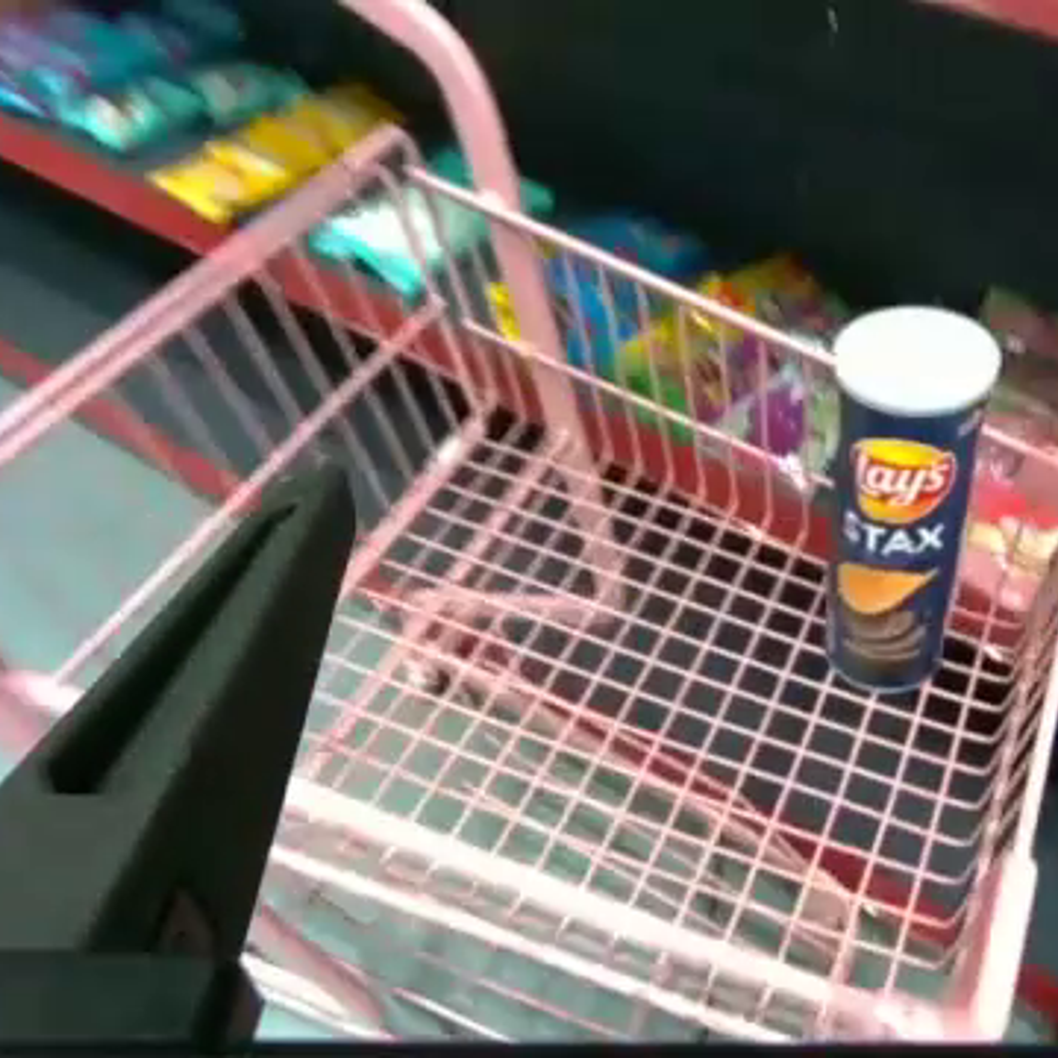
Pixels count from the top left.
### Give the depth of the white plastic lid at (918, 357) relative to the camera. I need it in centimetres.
40.2 centimetres

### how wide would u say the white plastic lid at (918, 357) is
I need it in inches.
2.6 inches

